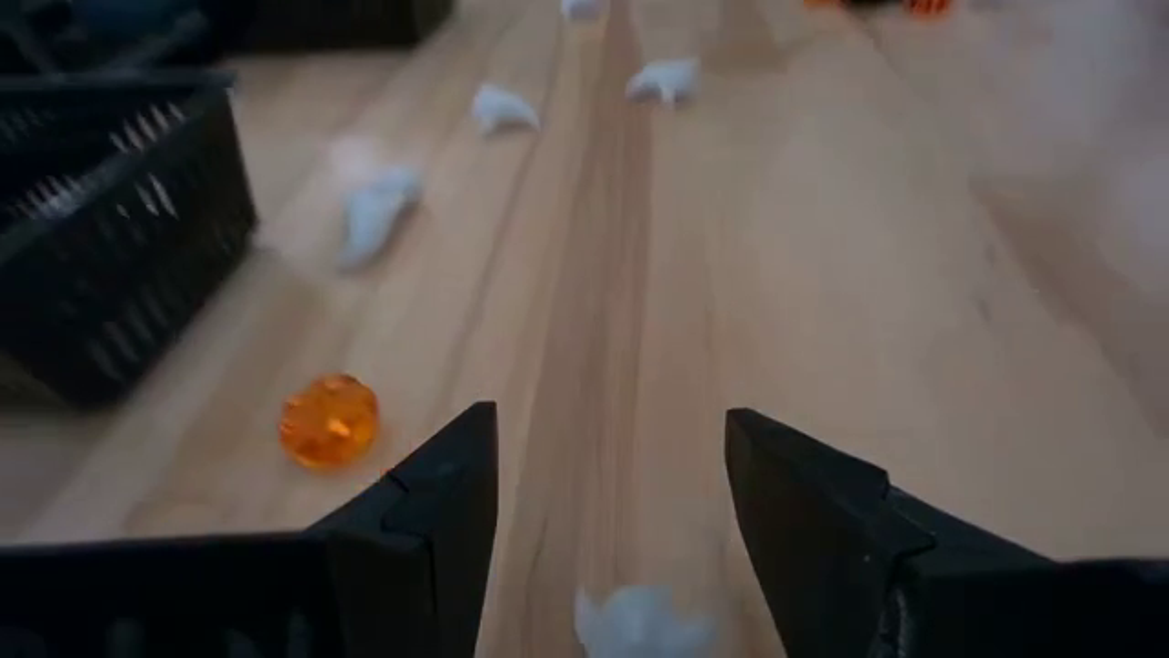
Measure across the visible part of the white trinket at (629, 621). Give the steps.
True size ≈ 2.7 cm
Edges: (574, 621), (716, 621)
Size in pixels = 716 − 574 = 142 px
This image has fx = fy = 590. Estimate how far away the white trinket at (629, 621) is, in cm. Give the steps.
Distance from the camera = focal length × true size ÷ size in pixels = 590 × 2.7 ÷ 142 = 11.2 cm
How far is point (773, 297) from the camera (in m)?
0.171
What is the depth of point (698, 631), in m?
0.109
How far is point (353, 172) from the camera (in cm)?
25.0
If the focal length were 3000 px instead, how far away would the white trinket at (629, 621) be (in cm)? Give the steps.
Distance from the camera = focal length × true size ÷ size in pixels = 3000 × 2.7 ÷ 142 = 57.0 cm
